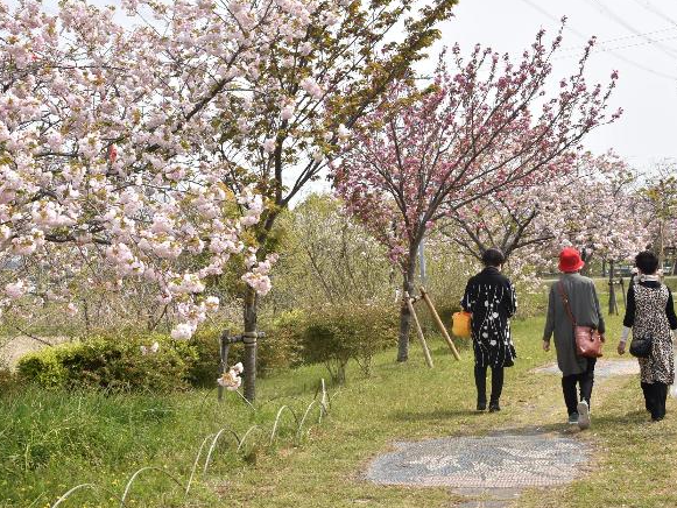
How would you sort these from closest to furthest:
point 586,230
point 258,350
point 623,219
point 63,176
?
point 63,176 < point 258,350 < point 586,230 < point 623,219

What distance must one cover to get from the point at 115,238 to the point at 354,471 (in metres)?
2.65

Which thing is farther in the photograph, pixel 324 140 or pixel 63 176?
pixel 324 140

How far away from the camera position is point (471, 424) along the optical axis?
8295 mm

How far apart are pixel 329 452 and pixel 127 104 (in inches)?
147

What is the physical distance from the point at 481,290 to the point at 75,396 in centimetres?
428

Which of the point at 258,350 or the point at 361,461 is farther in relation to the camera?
the point at 258,350

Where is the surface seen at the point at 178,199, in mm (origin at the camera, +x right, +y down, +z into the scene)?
(-1280, -434, 6668)

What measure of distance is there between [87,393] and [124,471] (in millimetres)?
2379

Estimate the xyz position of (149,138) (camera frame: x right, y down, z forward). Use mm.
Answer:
(-1677, -1030, 7382)

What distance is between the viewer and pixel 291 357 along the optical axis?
55.1 feet

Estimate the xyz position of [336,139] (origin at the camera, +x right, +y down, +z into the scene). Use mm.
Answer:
(-29, -1389, 10086)

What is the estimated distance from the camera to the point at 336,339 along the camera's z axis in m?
13.4

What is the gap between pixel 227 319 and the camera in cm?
1684

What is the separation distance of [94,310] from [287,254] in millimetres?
8750

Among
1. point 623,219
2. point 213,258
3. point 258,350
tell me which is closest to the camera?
point 213,258

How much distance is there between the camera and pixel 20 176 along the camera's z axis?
520 centimetres

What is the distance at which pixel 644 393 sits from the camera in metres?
8.00

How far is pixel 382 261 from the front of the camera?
25.8m

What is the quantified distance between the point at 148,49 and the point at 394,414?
460 centimetres

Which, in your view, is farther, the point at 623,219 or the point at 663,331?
the point at 623,219

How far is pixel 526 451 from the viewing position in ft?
22.9

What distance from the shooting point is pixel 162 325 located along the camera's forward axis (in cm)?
1679
